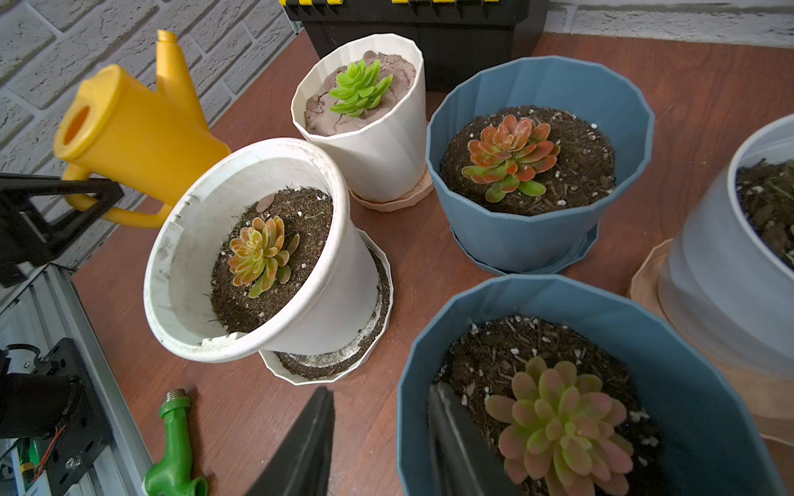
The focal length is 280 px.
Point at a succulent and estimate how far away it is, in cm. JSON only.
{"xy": [511, 150], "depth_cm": 20.0}
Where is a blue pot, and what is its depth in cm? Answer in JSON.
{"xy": [618, 326], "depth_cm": 14.2}
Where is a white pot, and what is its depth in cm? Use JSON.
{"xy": [379, 153], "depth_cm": 26.6}
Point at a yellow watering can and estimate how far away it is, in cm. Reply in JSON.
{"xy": [133, 135], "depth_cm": 24.5}
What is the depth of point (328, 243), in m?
0.172
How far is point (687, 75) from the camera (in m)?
0.308
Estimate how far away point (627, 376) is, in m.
0.155
